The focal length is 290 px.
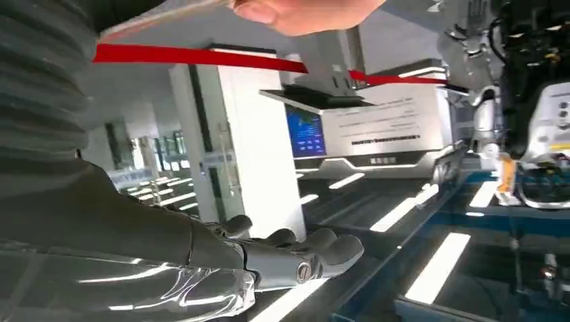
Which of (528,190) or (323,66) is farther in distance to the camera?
(528,190)

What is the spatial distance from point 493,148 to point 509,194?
1.023 ft

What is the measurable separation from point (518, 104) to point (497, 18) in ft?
1.514

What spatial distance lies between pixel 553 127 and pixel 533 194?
39.8 cm

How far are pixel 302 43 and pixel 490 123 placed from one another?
1116mm

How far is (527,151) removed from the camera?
4.845 feet

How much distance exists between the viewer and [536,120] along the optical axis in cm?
143.1

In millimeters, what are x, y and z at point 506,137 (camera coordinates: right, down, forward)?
(1201, -142, 1565)

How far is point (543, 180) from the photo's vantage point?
1.585 meters

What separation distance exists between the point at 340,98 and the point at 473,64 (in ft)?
2.852

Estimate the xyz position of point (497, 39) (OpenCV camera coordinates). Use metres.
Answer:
(1.127, -0.661, 1.528)

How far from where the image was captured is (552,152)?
56.67 inches

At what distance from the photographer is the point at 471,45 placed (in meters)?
1.515

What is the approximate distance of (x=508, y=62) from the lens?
4.965ft

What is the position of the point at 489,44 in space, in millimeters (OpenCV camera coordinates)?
(1092, -637, 1539)

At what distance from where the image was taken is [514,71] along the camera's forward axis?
4.922 ft

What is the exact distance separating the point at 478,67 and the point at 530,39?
251 mm

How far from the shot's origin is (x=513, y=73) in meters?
1.506

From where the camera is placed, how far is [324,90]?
1170 mm
